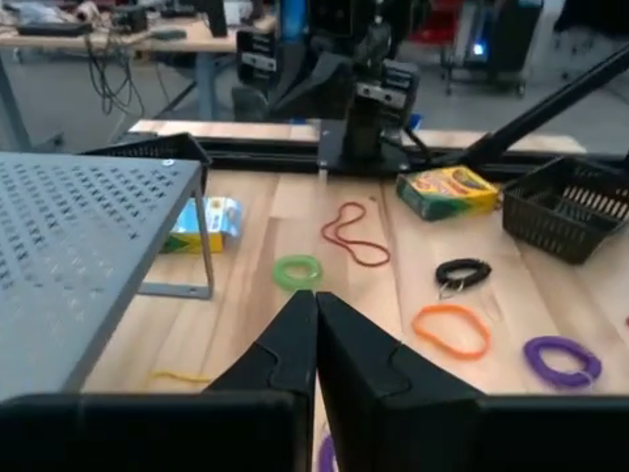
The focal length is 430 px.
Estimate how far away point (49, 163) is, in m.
0.333
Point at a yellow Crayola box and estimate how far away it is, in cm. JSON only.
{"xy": [447, 192], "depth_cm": 50.7}
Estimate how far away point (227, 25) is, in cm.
183.2
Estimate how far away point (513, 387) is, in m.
0.319
